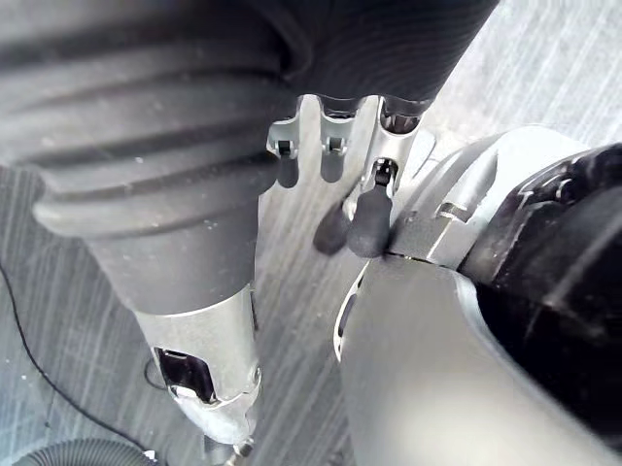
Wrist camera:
Depth reading at the point at column 444, row 240?
[A] 98 mm [B] 45 mm
[A] 98 mm
Which is the more faraway one, the point at column 47, row 269 or the point at column 473, row 274?
[A] the point at column 47, row 269 [B] the point at column 473, row 274
[A] the point at column 47, row 269
What depth would a depth sensor at the camera report for the point at column 119, row 409?
[A] 379 mm [B] 789 mm
[B] 789 mm
Need to know the nearer one: the point at column 408, row 312 or the point at column 559, row 307.
[A] the point at column 408, row 312 [B] the point at column 559, row 307
[B] the point at column 559, row 307
How far does the camera sit from the point at column 457, row 436?
[A] 60 mm [B] 28 mm
[A] 60 mm
